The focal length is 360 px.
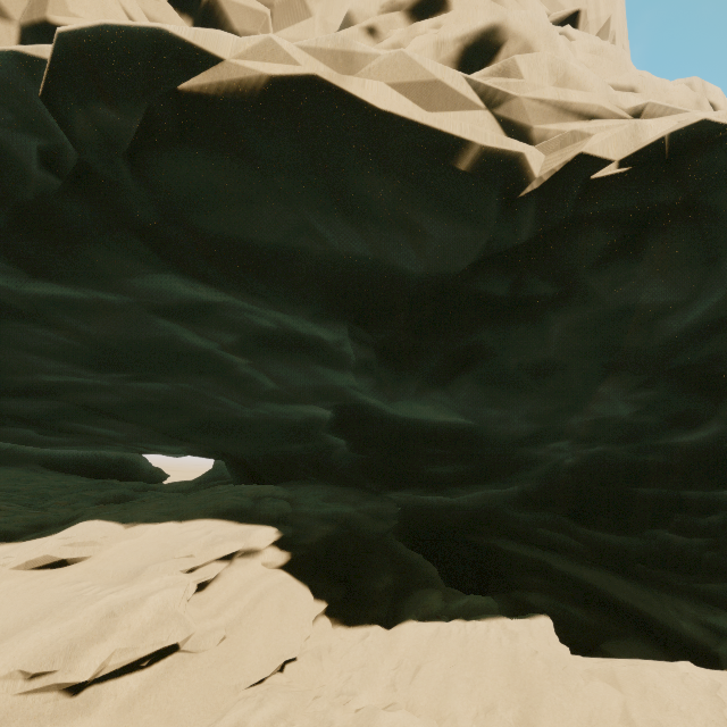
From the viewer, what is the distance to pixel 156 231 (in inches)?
192

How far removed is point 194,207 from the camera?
15.5ft

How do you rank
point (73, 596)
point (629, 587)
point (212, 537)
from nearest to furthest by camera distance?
1. point (73, 596)
2. point (212, 537)
3. point (629, 587)

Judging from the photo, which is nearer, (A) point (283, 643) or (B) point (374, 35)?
(A) point (283, 643)

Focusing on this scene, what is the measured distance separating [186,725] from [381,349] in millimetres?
5373

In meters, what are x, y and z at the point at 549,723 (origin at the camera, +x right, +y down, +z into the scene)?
(2.13, 4.13, 4.17)

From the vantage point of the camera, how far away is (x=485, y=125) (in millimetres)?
5148

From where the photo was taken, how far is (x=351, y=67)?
14.4 ft

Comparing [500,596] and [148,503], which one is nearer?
[148,503]

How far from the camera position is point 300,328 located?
701 centimetres

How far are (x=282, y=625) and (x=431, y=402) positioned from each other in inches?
187

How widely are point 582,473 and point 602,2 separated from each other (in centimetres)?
2038

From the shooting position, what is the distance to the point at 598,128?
4.71m

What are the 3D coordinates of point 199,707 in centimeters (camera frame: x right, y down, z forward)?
(-181, 378, 400)

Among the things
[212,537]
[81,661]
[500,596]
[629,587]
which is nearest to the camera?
[81,661]

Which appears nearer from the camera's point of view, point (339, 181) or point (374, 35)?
point (339, 181)

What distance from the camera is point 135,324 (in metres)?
6.52

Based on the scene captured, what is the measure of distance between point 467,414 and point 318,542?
4.14 metres

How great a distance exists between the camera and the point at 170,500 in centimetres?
823

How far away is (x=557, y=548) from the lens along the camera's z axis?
13.0 metres

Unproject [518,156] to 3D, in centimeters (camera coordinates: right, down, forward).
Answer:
(203, -271, 475)

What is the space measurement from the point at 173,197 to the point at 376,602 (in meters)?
7.30

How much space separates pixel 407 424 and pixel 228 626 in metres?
5.74
